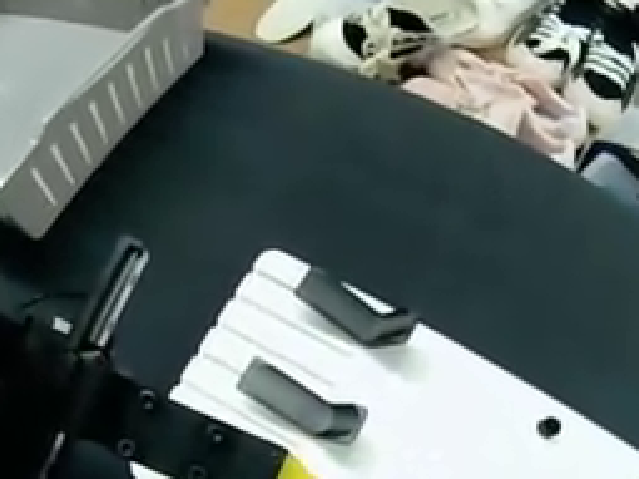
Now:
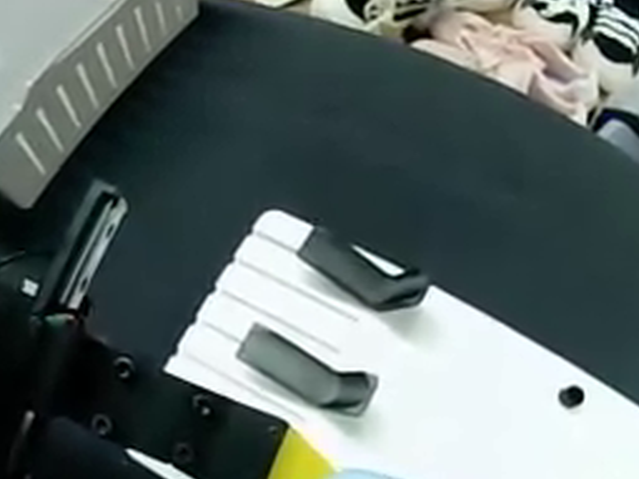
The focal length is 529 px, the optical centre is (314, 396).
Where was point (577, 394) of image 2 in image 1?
[555, 425]
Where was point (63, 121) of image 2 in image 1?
[75, 156]
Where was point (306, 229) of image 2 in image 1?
[303, 269]
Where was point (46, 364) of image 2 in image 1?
[79, 395]
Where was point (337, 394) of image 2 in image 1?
[329, 424]
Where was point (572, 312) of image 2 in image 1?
[552, 347]
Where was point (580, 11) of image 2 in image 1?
[571, 47]
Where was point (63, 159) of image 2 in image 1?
[73, 192]
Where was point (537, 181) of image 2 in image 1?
[521, 223]
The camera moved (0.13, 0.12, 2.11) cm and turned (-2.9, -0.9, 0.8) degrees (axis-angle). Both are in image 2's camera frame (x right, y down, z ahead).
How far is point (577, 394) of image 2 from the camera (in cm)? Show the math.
In image 1: (555, 425)
Lens distortion: too large to triangulate
Estimated depth ≈ 26.2 cm
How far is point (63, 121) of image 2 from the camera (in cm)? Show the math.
In image 1: (75, 156)
Lens distortion: too large to triangulate
Estimated depth ≈ 28.5 cm
